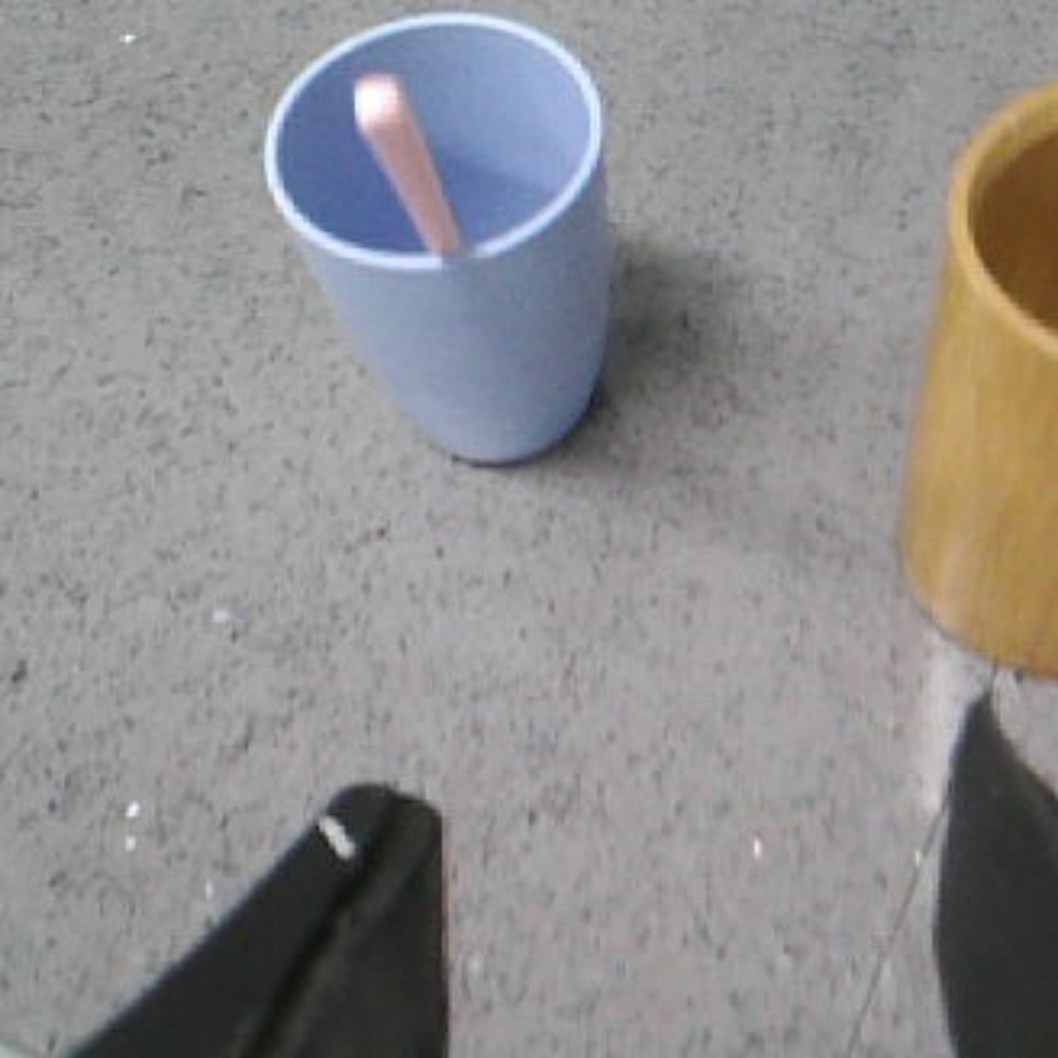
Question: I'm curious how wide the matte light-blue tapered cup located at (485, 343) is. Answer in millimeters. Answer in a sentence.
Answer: The true width of the matte light-blue tapered cup located at (485, 343) is 71 millimeters.

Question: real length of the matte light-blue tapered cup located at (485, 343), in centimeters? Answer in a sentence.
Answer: The longest visible dimension of the matte light-blue tapered cup located at (485, 343) is 11.4 centimeters.

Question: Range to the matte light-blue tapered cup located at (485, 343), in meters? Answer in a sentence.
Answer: From the lens, the matte light-blue tapered cup located at (485, 343) is about 0.374 meters away.

